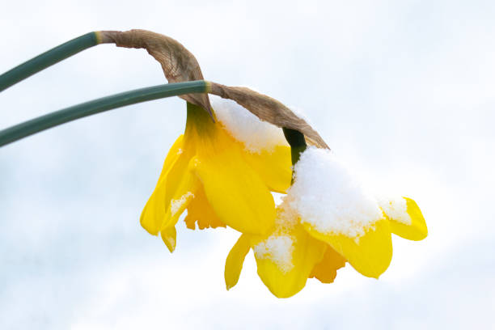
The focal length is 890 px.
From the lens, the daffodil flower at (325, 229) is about 24.6cm away.
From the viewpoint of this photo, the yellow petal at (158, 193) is 26.1cm away.
